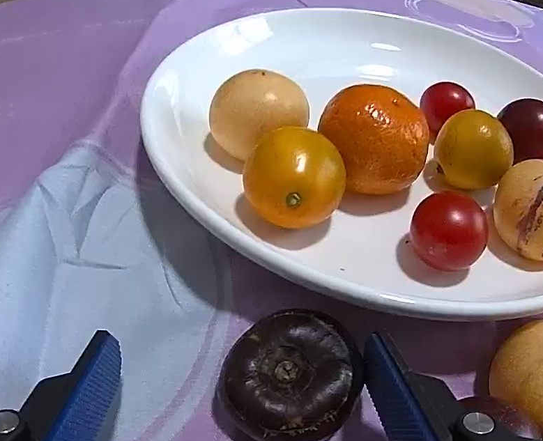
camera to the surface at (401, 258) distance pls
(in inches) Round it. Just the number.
6

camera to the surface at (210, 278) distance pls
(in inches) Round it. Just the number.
6

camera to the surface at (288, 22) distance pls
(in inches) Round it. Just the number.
11

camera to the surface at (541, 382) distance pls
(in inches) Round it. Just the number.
4

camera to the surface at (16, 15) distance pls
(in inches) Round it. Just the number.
17

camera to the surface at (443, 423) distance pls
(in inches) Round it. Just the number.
3

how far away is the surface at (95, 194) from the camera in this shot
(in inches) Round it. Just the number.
7

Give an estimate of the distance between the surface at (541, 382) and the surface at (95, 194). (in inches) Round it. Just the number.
7

